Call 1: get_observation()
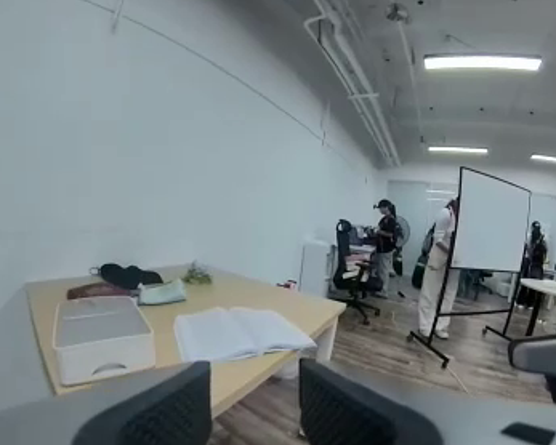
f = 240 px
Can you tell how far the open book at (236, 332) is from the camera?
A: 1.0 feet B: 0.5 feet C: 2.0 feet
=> C: 2.0 feet
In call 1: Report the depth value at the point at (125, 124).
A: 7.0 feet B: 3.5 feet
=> B: 3.5 feet
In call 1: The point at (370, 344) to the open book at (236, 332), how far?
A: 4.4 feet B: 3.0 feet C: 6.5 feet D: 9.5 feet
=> C: 6.5 feet
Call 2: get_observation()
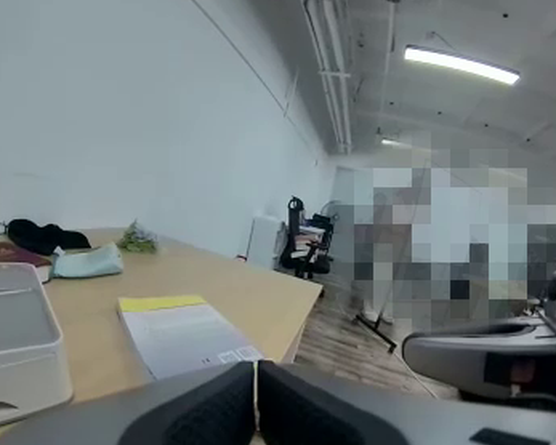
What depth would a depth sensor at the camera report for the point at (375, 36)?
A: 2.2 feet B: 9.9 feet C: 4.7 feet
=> B: 9.9 feet
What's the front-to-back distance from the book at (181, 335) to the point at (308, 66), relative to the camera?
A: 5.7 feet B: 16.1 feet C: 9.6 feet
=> C: 9.6 feet
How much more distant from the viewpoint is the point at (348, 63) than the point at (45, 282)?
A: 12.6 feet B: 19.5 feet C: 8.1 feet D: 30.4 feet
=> C: 8.1 feet
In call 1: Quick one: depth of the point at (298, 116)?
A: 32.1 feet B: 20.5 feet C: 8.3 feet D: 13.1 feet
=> C: 8.3 feet
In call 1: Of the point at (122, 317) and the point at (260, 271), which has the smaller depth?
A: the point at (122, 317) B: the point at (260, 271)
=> A: the point at (122, 317)
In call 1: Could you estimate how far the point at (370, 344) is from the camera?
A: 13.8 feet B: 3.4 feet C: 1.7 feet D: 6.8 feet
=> D: 6.8 feet
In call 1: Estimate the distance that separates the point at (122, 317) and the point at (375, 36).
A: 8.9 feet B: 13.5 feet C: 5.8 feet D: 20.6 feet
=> B: 13.5 feet
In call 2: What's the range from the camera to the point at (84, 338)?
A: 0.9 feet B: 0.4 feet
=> A: 0.9 feet
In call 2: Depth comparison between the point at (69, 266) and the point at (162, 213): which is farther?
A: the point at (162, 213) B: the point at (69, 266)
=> A: the point at (162, 213)
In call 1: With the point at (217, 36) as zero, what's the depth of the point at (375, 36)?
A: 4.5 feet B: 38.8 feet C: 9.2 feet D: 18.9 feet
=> A: 4.5 feet
